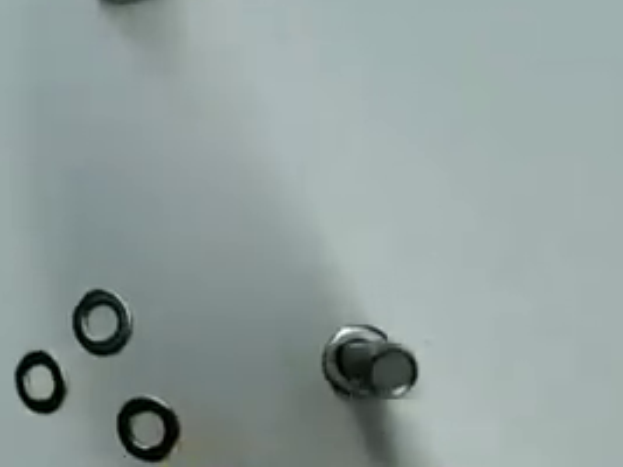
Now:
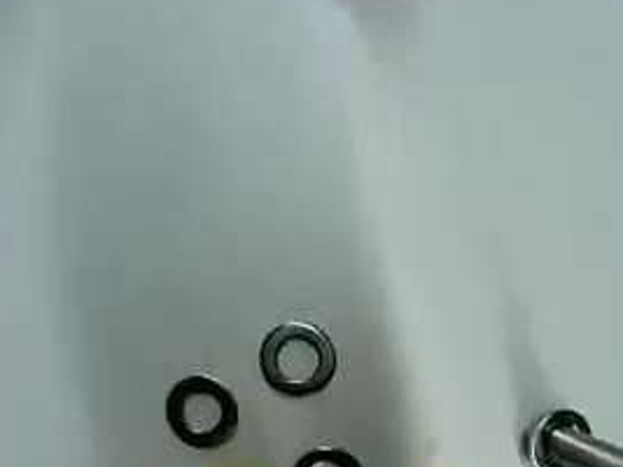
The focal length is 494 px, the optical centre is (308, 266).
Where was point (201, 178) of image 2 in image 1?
[21, 196]
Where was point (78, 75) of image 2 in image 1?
out of view
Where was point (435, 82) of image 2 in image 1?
[195, 63]
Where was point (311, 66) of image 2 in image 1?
[93, 82]
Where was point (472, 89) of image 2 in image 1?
[230, 58]
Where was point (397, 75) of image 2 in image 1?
[162, 67]
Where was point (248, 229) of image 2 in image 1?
[57, 227]
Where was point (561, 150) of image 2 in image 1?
[325, 85]
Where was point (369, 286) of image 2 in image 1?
[156, 249]
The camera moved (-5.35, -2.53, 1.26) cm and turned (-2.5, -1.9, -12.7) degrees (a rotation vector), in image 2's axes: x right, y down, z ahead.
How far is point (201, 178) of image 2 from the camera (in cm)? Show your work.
Same point in image 1: (21, 196)
Lens distortion: too large to triangulate
Depth ≈ 13.3 cm
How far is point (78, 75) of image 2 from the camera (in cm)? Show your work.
Same point in image 1: out of view, so can't triangulate
Depth ≈ 13.7 cm
